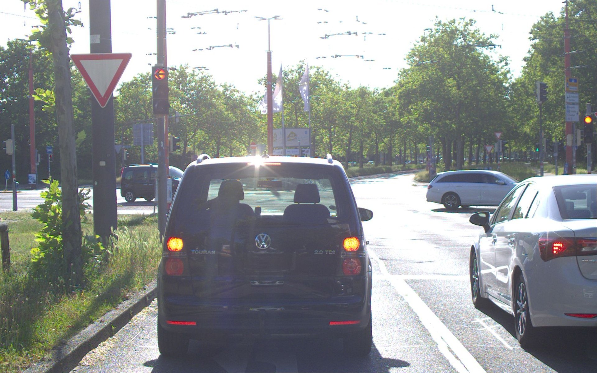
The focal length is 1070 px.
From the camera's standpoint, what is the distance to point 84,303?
10500 millimetres

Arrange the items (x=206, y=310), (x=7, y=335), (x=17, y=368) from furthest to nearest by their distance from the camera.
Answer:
(x=7, y=335) → (x=206, y=310) → (x=17, y=368)

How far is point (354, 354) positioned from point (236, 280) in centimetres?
114

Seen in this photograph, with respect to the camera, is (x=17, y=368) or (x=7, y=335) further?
(x=7, y=335)

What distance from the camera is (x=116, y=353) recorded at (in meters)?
8.85

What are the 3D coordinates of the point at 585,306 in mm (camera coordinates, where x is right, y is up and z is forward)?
(2265, -959, 8346)

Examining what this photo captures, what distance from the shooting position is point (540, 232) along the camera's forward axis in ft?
29.4

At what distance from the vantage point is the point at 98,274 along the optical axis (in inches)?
477

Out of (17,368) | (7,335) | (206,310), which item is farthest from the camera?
(7,335)

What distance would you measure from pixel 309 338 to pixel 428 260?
9.96 meters

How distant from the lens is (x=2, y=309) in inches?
373

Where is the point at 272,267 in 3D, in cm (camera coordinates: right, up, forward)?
(-18, -64, 805)

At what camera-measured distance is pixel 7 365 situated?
7.48 meters

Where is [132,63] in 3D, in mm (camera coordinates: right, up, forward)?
(-2230, 1620, 14532)

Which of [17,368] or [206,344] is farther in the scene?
[206,344]

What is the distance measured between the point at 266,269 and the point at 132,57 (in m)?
7.21

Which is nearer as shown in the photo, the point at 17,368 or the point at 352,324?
the point at 17,368

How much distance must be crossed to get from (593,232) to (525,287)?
1.27 metres

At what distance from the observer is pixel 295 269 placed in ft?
26.3

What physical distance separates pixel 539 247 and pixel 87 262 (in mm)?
5679

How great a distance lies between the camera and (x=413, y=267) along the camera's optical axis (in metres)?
16.6

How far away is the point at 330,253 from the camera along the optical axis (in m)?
7.98

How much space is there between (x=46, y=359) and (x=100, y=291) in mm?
4259
